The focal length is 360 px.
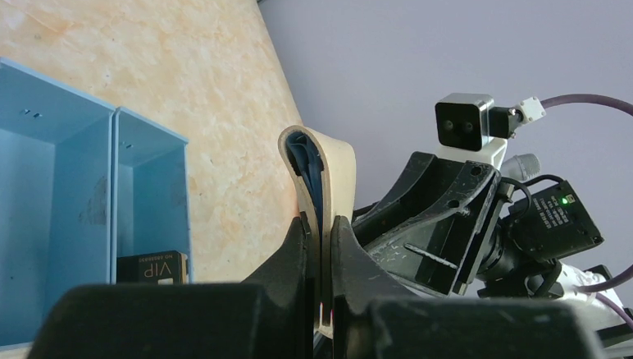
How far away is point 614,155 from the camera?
0.669 meters

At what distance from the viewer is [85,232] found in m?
0.253

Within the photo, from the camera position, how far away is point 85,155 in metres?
0.277

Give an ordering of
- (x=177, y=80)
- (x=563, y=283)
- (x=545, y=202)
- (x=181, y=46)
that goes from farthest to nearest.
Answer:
(x=181, y=46), (x=177, y=80), (x=563, y=283), (x=545, y=202)

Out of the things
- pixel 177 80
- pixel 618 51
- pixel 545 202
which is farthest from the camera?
pixel 618 51

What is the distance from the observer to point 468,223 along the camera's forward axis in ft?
0.823

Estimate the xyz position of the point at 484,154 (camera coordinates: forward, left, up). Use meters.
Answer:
(0.271, -0.130, 0.020)

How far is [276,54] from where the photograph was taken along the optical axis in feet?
2.939

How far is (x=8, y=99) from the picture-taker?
0.243m

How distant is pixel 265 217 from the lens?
1.824 feet

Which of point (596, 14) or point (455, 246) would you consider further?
point (596, 14)

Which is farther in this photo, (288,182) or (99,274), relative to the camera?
(288,182)

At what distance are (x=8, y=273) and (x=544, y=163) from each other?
0.834 metres

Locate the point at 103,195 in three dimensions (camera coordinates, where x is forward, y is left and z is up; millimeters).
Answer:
(253, 151, -11)

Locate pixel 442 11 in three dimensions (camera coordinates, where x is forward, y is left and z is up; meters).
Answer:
(0.745, -0.269, 0.357)

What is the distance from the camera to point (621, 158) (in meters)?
0.666

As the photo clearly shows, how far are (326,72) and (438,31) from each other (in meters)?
0.265

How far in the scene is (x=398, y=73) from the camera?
795 mm

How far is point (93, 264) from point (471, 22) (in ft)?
2.568

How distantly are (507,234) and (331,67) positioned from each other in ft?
2.100

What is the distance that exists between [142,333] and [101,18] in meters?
0.473

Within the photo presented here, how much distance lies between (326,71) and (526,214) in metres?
0.648

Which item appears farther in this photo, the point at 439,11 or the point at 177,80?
the point at 439,11
